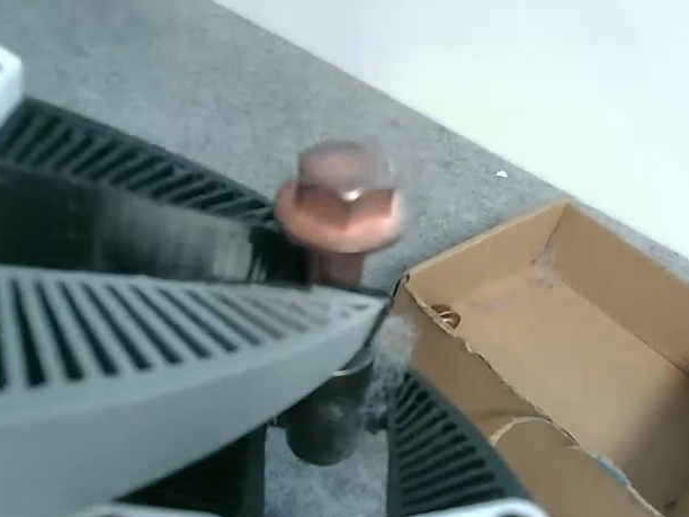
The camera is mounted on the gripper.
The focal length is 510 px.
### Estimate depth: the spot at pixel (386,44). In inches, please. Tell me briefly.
Looks like 19.5 in.

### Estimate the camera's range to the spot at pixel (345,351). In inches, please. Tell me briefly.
Somewhere near 3.4 in.

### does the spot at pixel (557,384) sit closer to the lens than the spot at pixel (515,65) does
Yes.

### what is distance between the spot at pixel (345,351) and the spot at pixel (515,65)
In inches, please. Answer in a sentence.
My estimate is 16.4 in.

